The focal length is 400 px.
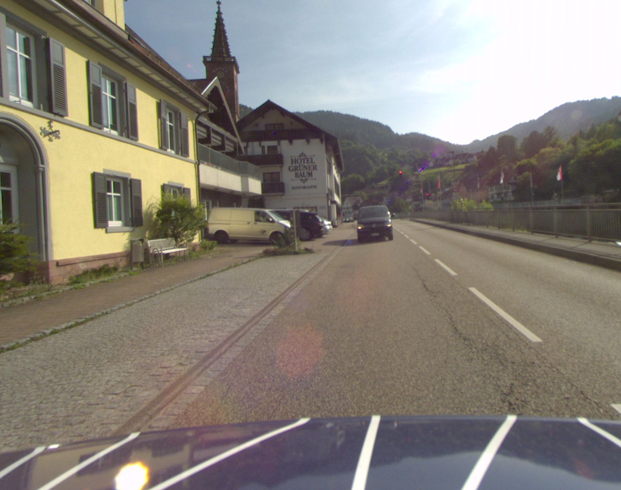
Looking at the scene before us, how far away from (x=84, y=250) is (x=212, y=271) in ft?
10.7

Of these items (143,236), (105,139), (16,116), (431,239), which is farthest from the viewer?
(431,239)

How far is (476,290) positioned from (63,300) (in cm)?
858

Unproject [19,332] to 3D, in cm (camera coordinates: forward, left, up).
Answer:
(696, 422, -126)

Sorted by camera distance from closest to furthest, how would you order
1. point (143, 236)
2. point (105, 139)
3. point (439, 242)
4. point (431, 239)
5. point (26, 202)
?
point (26, 202) < point (105, 139) < point (143, 236) < point (439, 242) < point (431, 239)

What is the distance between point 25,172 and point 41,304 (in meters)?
3.58

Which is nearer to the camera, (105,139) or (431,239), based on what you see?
(105,139)

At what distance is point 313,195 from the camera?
4160 centimetres

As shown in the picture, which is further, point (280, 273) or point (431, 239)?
point (431, 239)

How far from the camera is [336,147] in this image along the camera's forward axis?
45.7 m

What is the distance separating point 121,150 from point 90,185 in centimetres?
191

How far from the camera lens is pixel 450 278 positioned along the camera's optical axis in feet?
31.5

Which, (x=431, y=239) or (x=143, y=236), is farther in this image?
(x=431, y=239)

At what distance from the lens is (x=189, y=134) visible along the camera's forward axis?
18.3 m

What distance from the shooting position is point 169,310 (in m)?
7.88

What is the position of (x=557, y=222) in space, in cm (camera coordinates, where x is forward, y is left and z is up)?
(1366, -931, 82)

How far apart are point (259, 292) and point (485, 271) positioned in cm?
588

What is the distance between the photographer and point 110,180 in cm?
1318

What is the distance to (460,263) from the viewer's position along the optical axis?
12.0 metres

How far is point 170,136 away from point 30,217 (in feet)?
25.9

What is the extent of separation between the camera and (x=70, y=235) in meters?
11.5

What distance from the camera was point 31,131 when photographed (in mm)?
10340

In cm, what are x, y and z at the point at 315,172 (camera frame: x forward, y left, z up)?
(4151, -92, 753)
